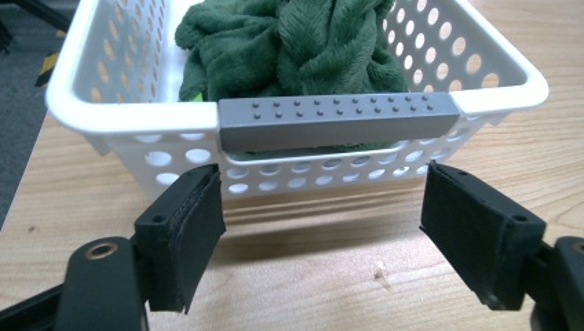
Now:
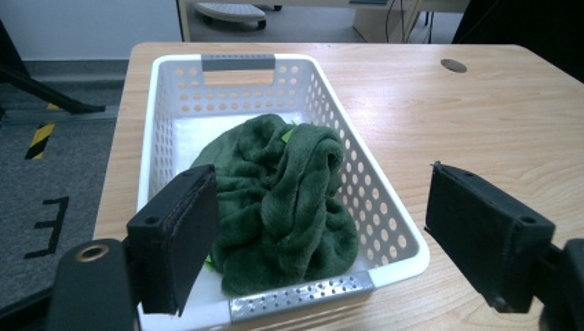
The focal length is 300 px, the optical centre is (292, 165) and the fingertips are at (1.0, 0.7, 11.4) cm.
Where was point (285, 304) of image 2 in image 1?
[314, 115]
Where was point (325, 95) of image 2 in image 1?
out of view
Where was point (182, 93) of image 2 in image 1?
out of view
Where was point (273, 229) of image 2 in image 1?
[295, 44]
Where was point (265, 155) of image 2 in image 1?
out of view
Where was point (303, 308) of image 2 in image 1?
[344, 126]
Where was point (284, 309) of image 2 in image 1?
[312, 123]
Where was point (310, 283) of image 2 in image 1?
[356, 95]
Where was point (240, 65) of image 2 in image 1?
out of view
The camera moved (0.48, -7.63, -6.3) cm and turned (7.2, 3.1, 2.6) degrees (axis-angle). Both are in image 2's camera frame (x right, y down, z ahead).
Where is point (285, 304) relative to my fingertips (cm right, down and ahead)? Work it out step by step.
In image 1: (314, 115)
Lens distortion: small
With the camera's turn undone = (314, 115) rotated by (-7.2, -3.1, -2.6) degrees = (296, 153)
Parallax in y = 153 − 304 = -151 px
Pixels from centre = 153 − 165 = -12 px
Depth = (focal length × move down − pixels from centre × move ahead) / parallax = (300 × (-7.63) − (-12) × (-6.3)) / (-151) = (-2289 − 75.6) / (-151) = -2364.6 / (-151) = 15.7 cm
Right of the camera = (x − centre x) × depth / focal length = (285 − 292) × 15.7 / 300 = -0.4 cm
Down from the camera = (y − centre y) × depth / focal length = (304 − 165) × 15.7 / 300 = 7.3 cm
From the fingertips = (right, down, depth) − fingertips = (-0.4, 7.3, 15.7) − (1.0, 0.7, 11.4) = (-1.4, 6.6, 4.3) cm
Would closing now pinch that exact spot? no
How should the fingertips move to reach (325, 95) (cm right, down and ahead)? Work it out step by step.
In image 1: out of view, so can't triangulate
Depth by eye ≈ 30.8 cm
Right of the camera = (x − centre x) × depth / focal length = (325 − 292) × 30.8 / 300 = 3.4 cm
Down from the camera = (y − centre y) × depth / focal length = (95 − 165) × 30.8 / 300 = -7.2 cm
From the fingertips = (right, down, depth) − fingertips = (3.4, -7.2, 30.8) − (1.0, 0.7, 11.4) = (2.4, -7.9, 19.4) cm
Would closing now pinch that exact spot? no
